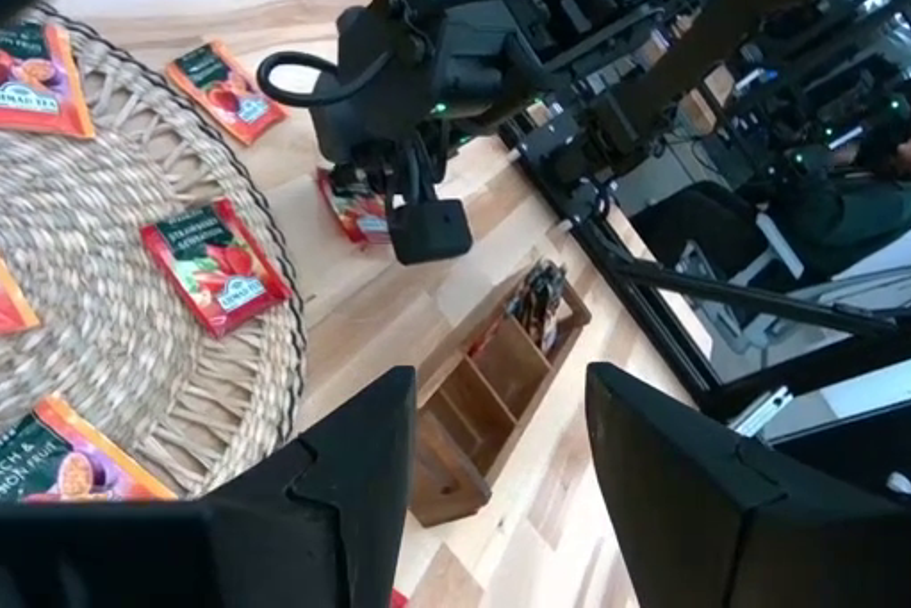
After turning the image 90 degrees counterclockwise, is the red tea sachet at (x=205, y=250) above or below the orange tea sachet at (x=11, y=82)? Above.
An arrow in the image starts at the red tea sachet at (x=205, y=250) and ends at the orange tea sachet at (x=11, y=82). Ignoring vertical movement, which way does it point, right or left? Left.
